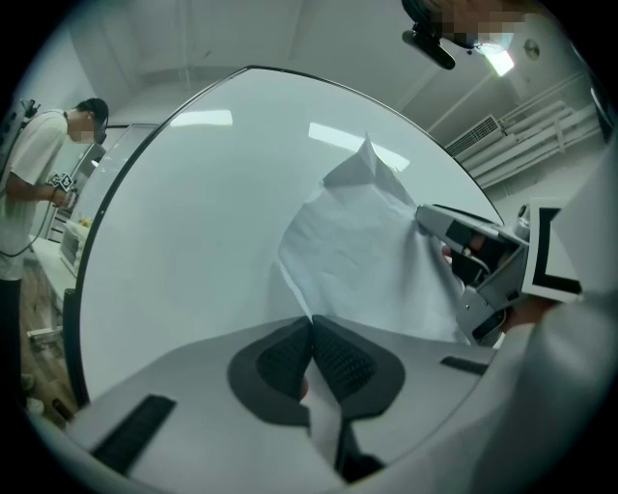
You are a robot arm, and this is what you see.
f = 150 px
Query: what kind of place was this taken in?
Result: it's an indoor room with white walls, ceiling lights and exposed pipes.
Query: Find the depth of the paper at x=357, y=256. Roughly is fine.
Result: It's about 5 in away.
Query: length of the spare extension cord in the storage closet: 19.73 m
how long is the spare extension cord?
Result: the spare extension cord is 19.73 m long.
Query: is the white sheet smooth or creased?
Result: it's creased and bent up into a peak.
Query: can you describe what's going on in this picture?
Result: a fisheye view shows grippers holding a creased white sheet in front of a large glossy white board, with a person in a cap standing off to the left.
